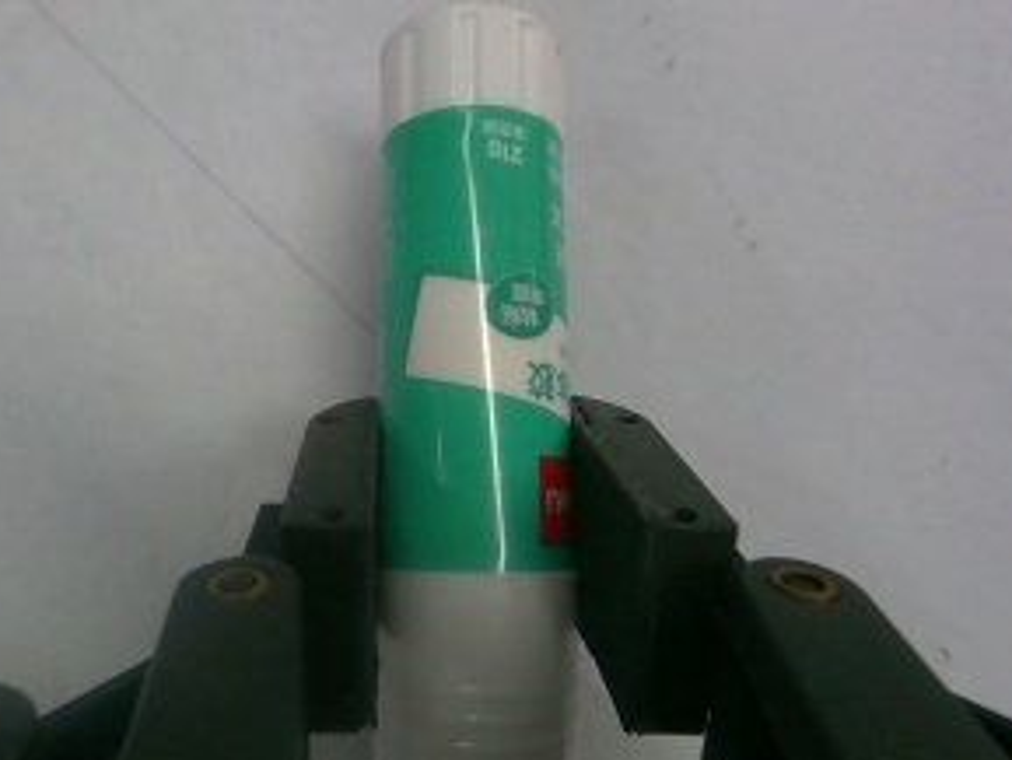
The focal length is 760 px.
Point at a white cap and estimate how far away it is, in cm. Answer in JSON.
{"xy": [470, 54], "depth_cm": 8.2}
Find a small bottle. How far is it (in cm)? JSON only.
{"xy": [474, 401], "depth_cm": 7.9}
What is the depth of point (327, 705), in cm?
7.3
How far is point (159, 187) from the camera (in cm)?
12.1
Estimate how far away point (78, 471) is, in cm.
11.5
